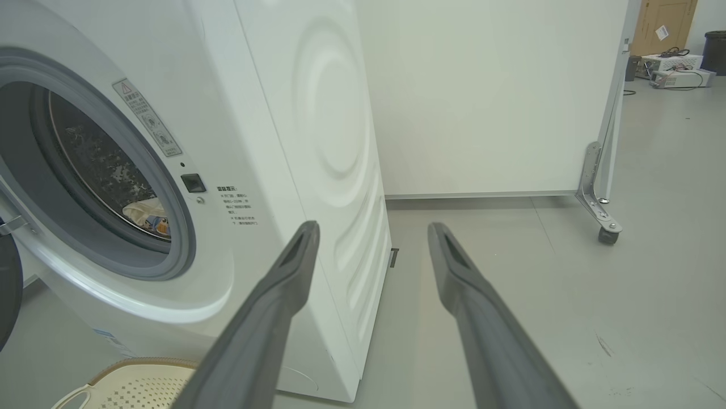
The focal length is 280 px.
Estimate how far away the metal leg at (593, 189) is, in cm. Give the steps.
Physical span ≈ 23.2 cm
Endpoints: (585, 156), (606, 242)
Span in pixels = √((606 - 585)² + (242 - 156)²) = 89 px
Depth = focal length × physical span / span in pixels = 280 × 23.2 / 89 = 73.0 cm
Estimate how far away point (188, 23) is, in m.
0.19
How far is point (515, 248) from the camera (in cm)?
74.6
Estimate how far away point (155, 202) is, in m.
0.43
